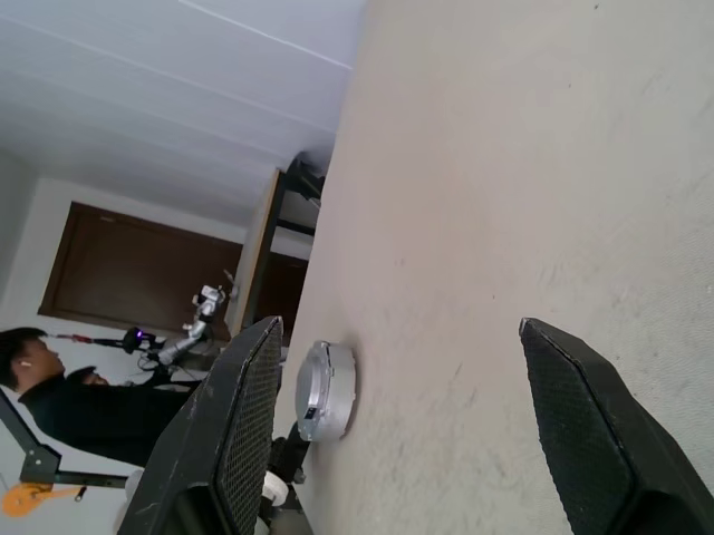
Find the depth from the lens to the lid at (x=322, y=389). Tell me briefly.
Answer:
I'd estimate 0.389 meters.
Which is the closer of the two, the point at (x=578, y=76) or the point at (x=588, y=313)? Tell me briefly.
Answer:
The point at (x=588, y=313) is in front.
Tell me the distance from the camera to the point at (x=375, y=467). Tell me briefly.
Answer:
I'd estimate 0.312 meters.
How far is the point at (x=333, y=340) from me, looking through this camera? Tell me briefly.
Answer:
I'd say 0.473 meters.
